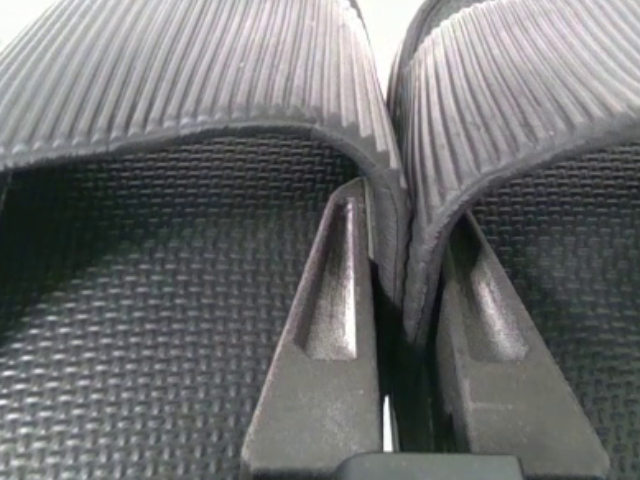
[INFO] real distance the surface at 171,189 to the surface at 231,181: 0.5 in
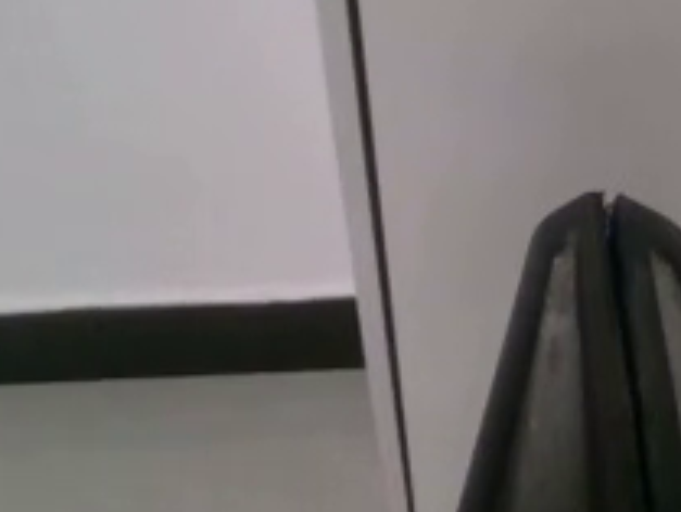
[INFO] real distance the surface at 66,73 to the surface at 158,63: 2.4 in
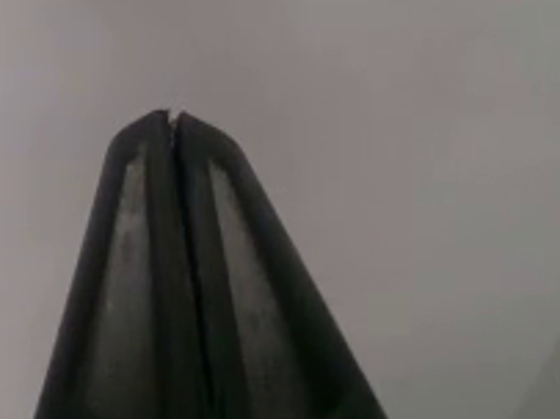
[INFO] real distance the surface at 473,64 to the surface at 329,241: 3.5 in
